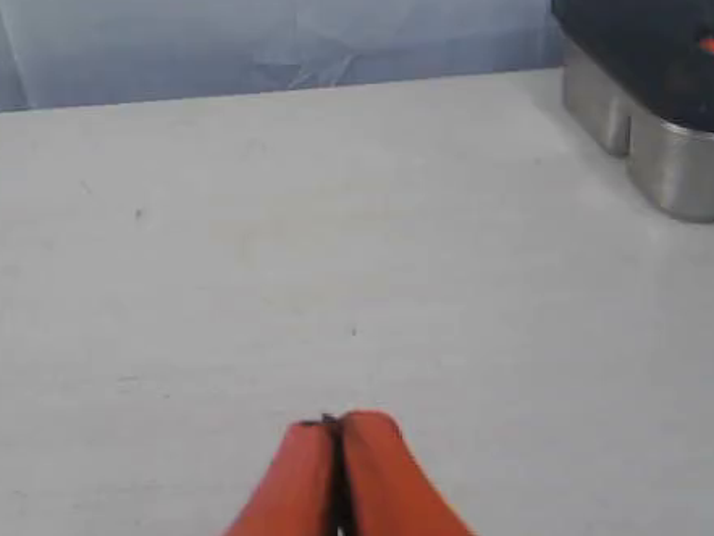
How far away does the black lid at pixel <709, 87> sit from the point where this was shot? 47.5 centimeters
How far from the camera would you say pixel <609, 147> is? 56.5 centimeters
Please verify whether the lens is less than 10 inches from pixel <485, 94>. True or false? false
